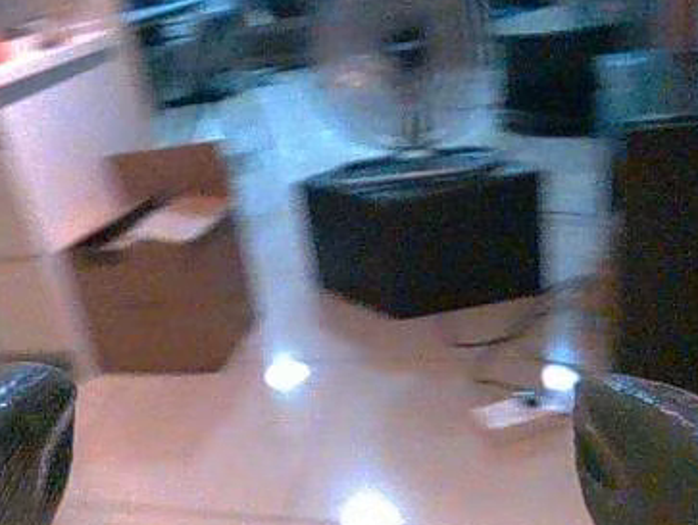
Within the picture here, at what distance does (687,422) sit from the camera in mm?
84

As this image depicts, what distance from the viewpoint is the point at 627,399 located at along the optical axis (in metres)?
0.09

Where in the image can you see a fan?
(412, 49)

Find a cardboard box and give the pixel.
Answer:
(152, 275)

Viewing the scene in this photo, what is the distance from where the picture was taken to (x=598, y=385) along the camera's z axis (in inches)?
3.99

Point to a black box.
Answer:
[423,229]

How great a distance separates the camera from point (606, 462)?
9.6 centimetres

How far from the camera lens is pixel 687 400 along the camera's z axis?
0.09 meters

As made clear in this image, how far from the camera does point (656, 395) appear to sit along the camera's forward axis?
0.303ft
